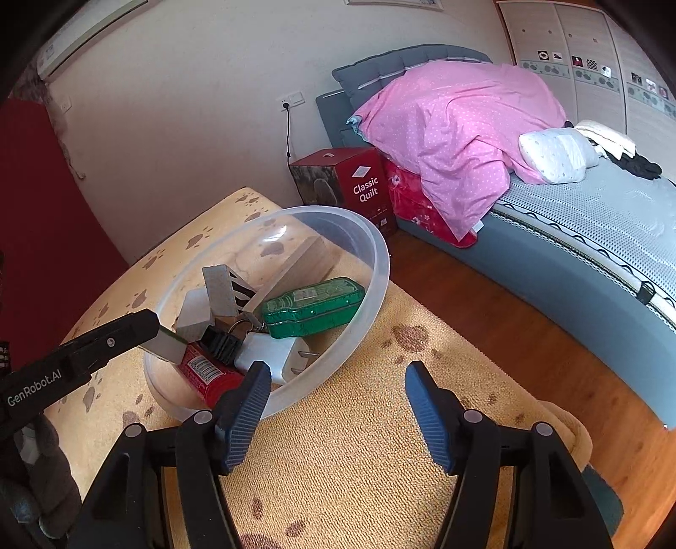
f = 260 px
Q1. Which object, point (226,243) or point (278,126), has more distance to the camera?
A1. Point (278,126).

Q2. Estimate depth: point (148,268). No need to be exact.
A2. 0.40 m.

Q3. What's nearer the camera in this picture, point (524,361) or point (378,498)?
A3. Point (378,498).

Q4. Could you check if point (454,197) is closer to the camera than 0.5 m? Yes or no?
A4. No.

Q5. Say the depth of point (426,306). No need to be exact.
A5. 1.04 m.

